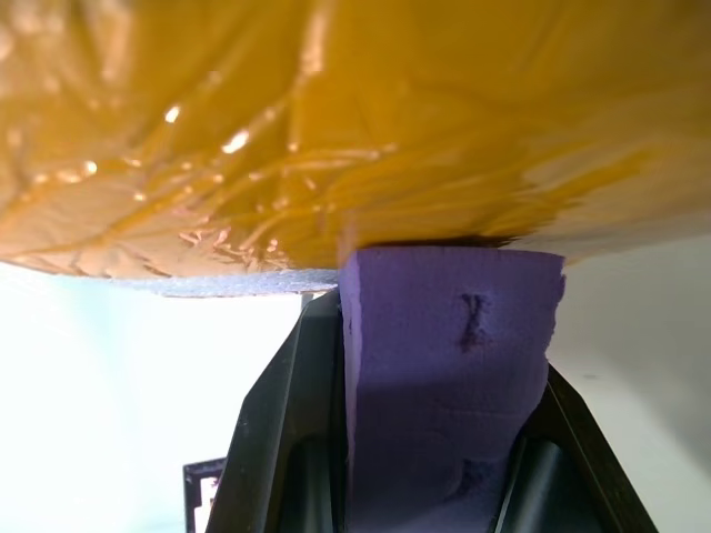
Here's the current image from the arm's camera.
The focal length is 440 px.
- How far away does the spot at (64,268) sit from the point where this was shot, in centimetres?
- around 7.9 centimetres
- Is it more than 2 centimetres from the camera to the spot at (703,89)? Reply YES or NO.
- YES
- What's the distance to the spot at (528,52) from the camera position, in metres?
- around 0.033 metres
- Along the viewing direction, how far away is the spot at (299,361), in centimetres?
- around 6.9 centimetres
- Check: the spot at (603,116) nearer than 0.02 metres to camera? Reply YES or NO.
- NO
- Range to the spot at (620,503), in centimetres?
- around 5.7 centimetres
